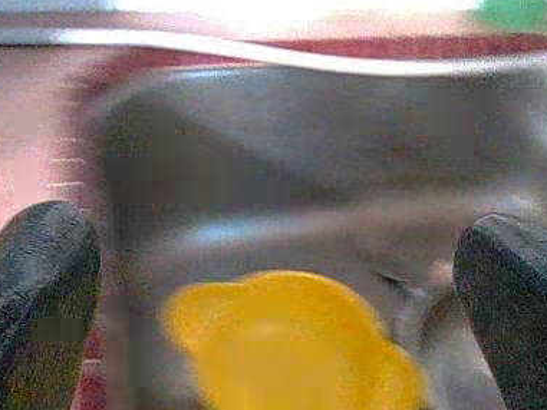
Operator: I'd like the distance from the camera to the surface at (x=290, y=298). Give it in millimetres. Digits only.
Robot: 337
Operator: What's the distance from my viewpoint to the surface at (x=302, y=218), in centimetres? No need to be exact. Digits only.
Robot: 47
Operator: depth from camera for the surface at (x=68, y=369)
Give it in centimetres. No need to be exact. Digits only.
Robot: 8
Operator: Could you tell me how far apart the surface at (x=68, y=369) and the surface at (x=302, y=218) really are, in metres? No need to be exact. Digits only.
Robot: 0.39
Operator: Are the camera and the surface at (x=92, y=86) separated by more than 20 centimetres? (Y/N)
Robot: Y
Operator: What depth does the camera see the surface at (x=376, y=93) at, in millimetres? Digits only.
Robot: 423
